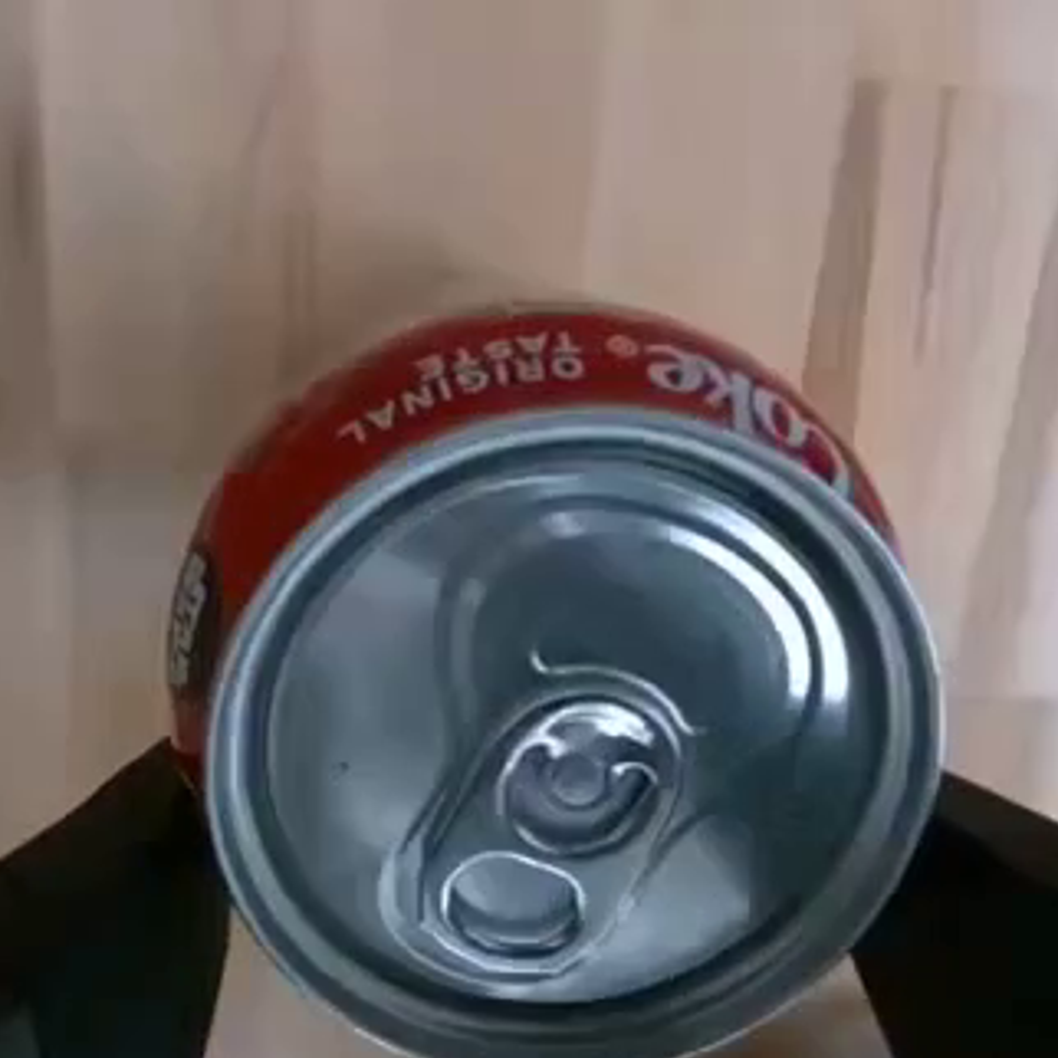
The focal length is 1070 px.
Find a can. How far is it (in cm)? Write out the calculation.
Position in the image: (560, 721)
Endpoints: (213, 818), (895, 560)
Apparent size = √((895 - 213)² + (818 - 560)²) = 729 px
Actual size ≈ 5.3 cm
Distance from the camera = focal length · actual size / apparent size = 1070 · 5.3 / 729 = 7.8 cm
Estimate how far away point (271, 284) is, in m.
0.178
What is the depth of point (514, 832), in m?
0.081
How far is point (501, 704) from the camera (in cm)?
7.8
